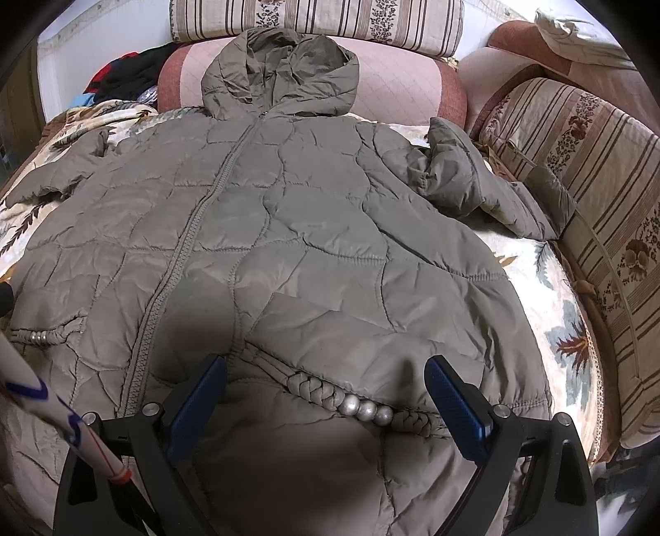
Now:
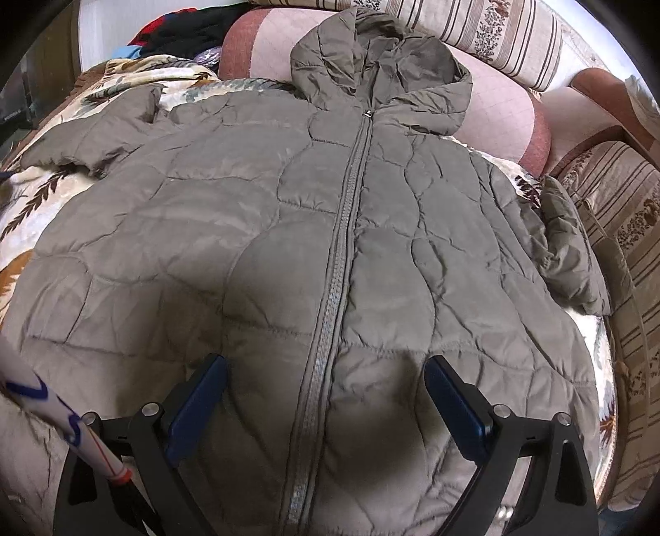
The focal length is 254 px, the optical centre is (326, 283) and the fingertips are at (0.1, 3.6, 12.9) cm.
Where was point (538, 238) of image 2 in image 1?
[414, 166]
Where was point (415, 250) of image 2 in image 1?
[266, 194]
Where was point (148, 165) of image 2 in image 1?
[98, 184]
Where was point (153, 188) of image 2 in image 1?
[100, 196]
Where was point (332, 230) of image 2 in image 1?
[203, 195]
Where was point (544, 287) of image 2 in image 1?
[427, 205]
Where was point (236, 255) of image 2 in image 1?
[139, 217]
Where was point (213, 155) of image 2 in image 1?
[137, 169]
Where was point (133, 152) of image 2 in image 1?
[89, 177]
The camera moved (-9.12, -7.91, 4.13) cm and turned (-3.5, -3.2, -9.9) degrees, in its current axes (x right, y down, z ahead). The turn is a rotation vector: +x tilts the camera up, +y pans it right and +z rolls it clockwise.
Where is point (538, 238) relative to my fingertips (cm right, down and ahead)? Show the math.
Same point in image 1: (414, 166)
Lens distortion: too large to triangulate
Depth ≈ 20.3 cm
Right of the camera ≈ 23.2 cm
Down from the camera ≈ -4.9 cm
Offset = (right, down, depth) - fingertips = (23.2, -4.9, 20.3) - (0.1, 3.6, 12.9) = (23.1, -8.5, 7.4) cm
Would closing now pinch that exact spot? no
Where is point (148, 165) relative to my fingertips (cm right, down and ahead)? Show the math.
Same point in image 1: (98, 184)
Lens distortion: too large to triangulate
Depth ≈ 15.8 cm
Right of the camera ≈ -15.0 cm
Down from the camera ≈ -9.9 cm
Offset = (right, down, depth) - fingertips = (-15.0, -9.9, 15.8) - (0.1, 3.6, 12.9) = (-15.1, -13.5, 2.9) cm
Would closing now pinch that exact spot? no
